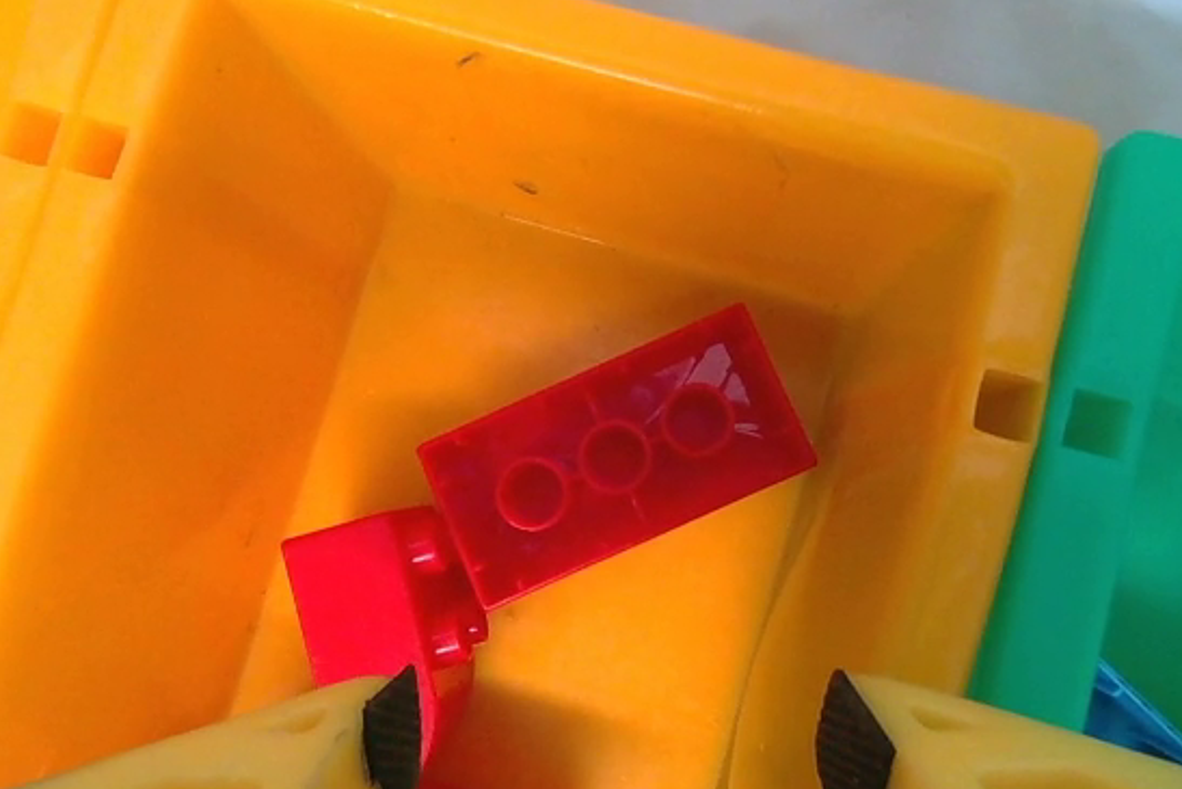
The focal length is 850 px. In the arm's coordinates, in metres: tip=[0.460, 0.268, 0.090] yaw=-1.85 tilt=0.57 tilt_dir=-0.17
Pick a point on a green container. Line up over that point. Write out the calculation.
Green container: pixel (1159, 539)
Spot straight below the gripper: (641, 619)
Offset right in the picture ~ 0.103 m
Offset up in the picture ~ 0.016 m
Picture right, in the arm's axes = (cos(yaw), sin(yaw)) = (cos(-1.85), sin(-1.85)) = (-0.276, -0.961)
Picture up, in the arm's axes = (-sin(yaw), cos(yaw)) = (0.961, -0.276)
Move = offset right * picture right + offset up * picture up = 0.103 * (-0.276, -0.961) + 0.016 * (0.961, -0.276) = (-0.013, -0.103) m
Target = tip + move = (0.460, 0.268) + (-0.013, -0.103) = (0.447, 0.165) m
Length of the move = sqrt((-0.013)**2 + (-0.103)**2) = 0.104 m
Lined up already (within 0.02 m)? 0.104 >= 0.02, so no
